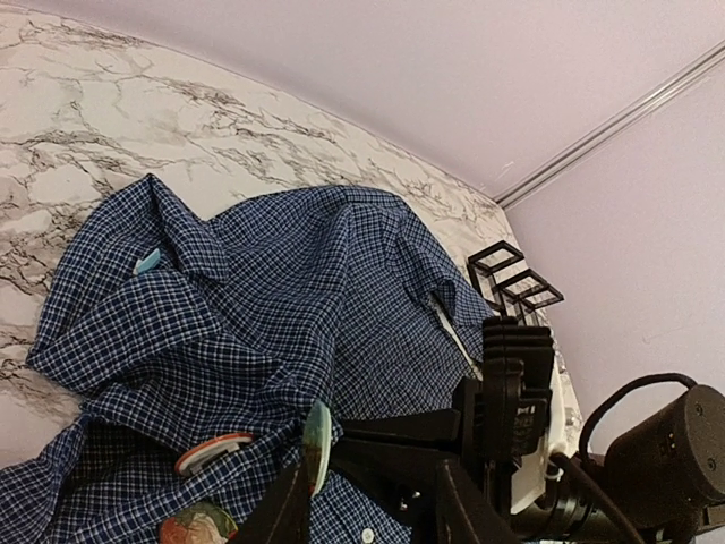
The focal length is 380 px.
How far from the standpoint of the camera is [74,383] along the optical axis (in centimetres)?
16.6

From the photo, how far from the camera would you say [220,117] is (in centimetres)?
37.2

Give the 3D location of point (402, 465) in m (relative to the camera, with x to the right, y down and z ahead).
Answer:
(0.015, 0.085, 0.161)

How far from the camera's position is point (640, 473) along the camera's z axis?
0.129 metres

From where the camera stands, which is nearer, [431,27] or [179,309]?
[179,309]

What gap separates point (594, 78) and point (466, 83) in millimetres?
289

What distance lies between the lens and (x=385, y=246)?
0.425 metres

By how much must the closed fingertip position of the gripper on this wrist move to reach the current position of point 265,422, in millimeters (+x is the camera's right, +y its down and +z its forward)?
(-54, 19, 87)

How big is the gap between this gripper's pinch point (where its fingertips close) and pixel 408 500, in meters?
0.096

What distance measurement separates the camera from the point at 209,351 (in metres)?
0.191

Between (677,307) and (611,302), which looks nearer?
(677,307)

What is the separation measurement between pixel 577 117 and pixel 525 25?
298 mm

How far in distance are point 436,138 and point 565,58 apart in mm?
293

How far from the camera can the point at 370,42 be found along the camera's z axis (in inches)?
18.42

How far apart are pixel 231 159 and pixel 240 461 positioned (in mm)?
295

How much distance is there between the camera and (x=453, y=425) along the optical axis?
176mm

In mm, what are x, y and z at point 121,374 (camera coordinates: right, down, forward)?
(-138, 53, 177)

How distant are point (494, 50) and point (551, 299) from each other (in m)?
0.452

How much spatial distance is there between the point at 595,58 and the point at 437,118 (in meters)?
0.336

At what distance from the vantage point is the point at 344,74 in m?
0.511

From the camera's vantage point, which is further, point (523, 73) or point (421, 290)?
point (523, 73)

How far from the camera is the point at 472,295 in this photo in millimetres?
506

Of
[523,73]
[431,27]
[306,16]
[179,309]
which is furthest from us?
[523,73]

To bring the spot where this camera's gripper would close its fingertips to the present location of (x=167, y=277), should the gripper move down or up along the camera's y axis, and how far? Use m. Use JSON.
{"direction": "up", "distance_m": 0.054}

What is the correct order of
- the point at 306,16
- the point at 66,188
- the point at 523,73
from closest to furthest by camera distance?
the point at 66,188 < the point at 306,16 < the point at 523,73

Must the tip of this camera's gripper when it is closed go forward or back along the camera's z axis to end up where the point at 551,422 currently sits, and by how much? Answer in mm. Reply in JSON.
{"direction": "forward", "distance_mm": 21}

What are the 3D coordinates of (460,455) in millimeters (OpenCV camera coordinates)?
(42, 82, 163)
